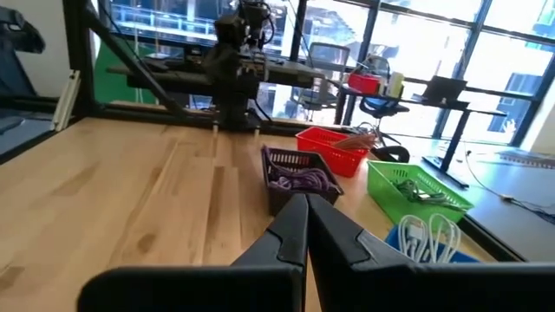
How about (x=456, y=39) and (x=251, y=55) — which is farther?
(x=456, y=39)

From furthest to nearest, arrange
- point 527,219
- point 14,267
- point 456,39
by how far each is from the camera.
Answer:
1. point 456,39
2. point 527,219
3. point 14,267

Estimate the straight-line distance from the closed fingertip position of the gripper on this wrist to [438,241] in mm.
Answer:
283

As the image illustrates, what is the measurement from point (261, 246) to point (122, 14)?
395.4cm

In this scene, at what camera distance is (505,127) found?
450.0cm

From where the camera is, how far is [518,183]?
3.242 metres

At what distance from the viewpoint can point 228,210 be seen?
417mm

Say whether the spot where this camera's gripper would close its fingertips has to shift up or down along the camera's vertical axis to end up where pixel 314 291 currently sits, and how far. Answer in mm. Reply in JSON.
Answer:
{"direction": "down", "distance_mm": 128}

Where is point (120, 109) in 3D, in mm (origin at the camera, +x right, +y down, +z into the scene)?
(-426, -122, 728)

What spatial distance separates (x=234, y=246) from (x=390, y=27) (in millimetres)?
4059

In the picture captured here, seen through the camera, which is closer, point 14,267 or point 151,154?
point 14,267

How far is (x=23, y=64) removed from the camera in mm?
2339

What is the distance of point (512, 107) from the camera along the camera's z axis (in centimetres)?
445.5

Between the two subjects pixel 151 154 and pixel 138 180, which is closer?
pixel 138 180

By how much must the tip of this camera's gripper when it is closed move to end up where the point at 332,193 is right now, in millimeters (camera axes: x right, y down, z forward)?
(59, 34, 286)

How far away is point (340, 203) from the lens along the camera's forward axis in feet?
1.606

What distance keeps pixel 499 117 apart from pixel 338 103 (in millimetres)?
3297

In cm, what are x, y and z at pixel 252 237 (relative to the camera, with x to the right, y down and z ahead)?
(-3.9, 10.7, 36.8)

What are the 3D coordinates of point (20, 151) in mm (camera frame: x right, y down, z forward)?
(-449, -9, 475)

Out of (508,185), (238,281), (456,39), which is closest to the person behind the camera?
(238,281)

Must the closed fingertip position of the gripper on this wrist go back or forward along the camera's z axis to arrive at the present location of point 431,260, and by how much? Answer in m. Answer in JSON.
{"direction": "forward", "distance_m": 0.196}

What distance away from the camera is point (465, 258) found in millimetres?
320

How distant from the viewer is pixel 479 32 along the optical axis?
396.3 cm

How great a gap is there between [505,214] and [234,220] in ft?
9.762

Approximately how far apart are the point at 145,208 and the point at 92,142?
267 millimetres

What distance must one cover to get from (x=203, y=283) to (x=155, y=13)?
12.527 ft

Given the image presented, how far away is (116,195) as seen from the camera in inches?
15.89
